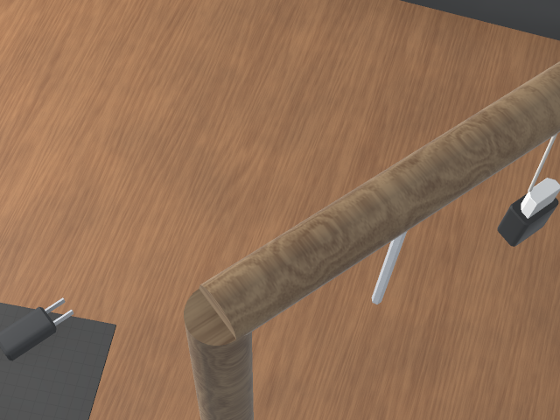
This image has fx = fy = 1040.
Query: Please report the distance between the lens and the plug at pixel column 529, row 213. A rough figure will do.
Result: Roughly 0.49m
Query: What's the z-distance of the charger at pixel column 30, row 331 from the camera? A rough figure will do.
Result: Roughly 0.80m
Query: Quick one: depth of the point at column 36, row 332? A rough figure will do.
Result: Roughly 0.80m
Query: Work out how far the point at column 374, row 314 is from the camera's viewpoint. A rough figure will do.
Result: Roughly 0.84m
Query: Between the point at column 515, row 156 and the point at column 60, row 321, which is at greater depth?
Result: The point at column 60, row 321
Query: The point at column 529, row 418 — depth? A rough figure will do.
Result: Roughly 0.80m
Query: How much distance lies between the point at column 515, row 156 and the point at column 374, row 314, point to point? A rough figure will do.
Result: Roughly 0.45m
